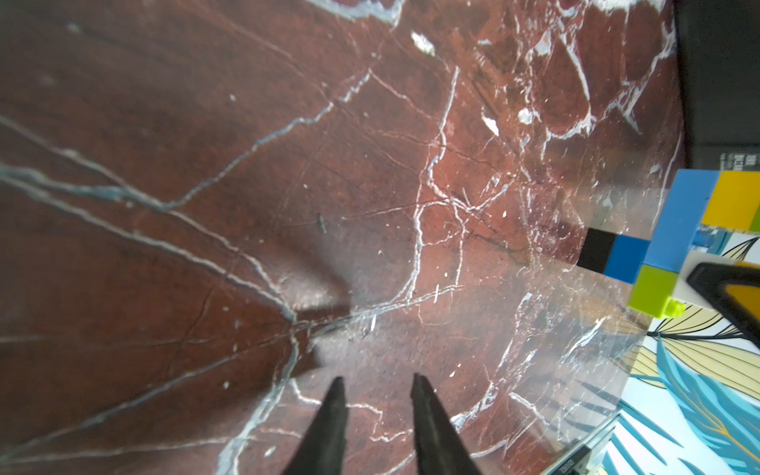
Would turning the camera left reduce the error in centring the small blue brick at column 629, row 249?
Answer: No
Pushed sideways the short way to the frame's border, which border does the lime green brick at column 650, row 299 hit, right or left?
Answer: Right
